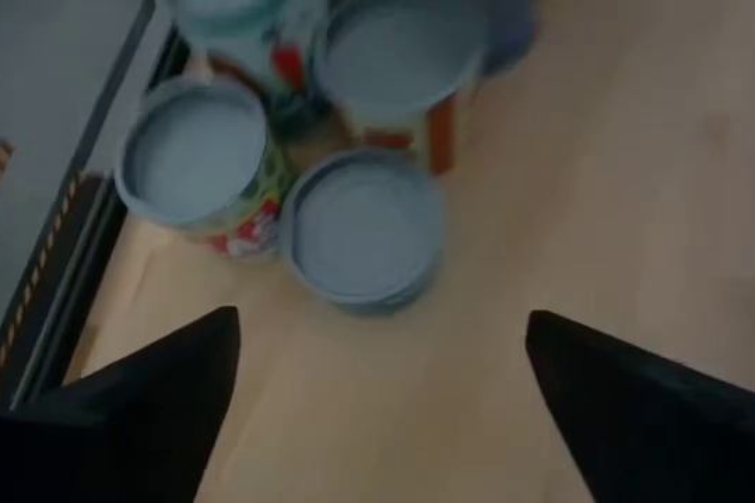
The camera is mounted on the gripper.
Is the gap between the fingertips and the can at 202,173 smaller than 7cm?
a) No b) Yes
a
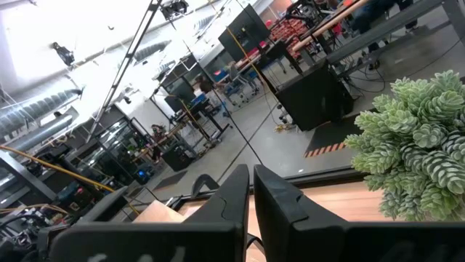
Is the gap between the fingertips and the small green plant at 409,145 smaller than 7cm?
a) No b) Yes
a
